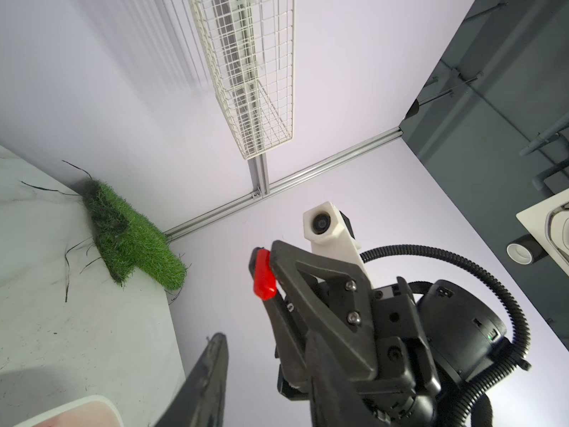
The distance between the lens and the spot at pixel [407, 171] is 894 mm.
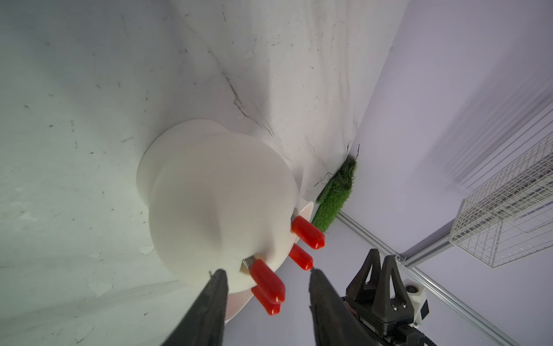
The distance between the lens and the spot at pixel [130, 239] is 183 mm.
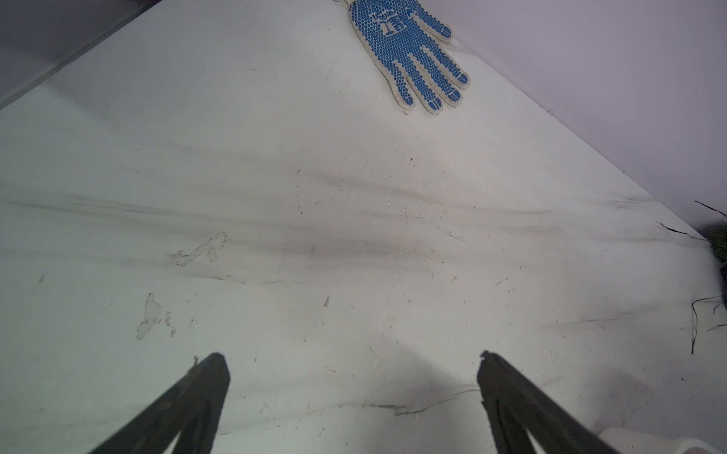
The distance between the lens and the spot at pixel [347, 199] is 258 mm.
